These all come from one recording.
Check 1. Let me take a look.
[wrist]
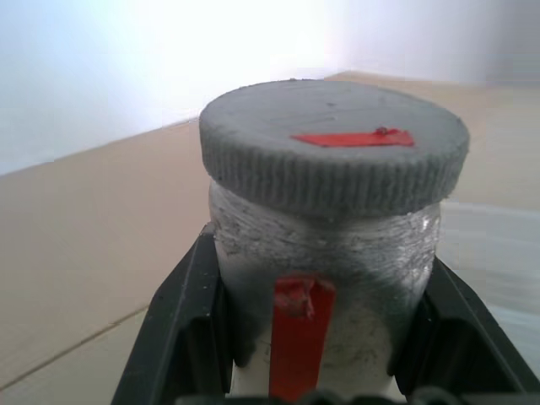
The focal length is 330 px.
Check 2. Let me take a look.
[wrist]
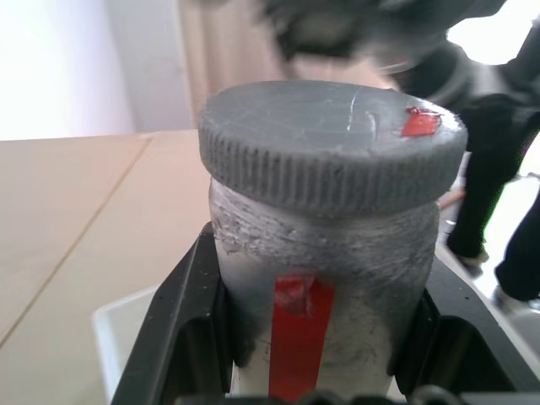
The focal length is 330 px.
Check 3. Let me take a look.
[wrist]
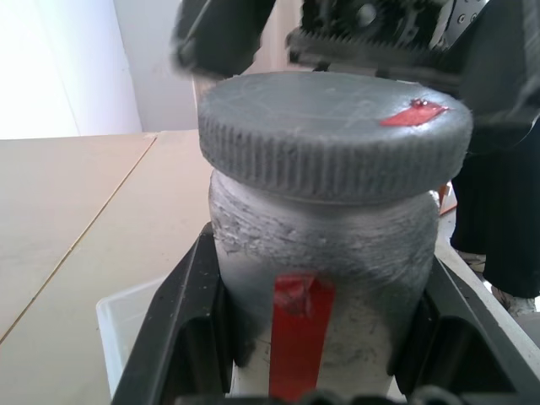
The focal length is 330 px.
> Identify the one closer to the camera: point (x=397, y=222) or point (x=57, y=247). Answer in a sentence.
Point (x=397, y=222) is the nearer one.
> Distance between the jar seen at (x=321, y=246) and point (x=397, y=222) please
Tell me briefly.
Approximately 0.5in.
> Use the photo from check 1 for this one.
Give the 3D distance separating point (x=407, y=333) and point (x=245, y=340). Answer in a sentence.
They're about 1.3in apart.
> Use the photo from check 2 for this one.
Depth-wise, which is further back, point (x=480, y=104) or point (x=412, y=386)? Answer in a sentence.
Point (x=480, y=104), it's more distant.
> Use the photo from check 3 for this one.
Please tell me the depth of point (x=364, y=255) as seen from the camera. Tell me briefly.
About 2.1in.
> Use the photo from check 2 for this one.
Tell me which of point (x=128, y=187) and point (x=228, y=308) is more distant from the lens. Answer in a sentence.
That's point (x=128, y=187).
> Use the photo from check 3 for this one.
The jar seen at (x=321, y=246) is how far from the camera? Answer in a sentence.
The depth is 2.1in.
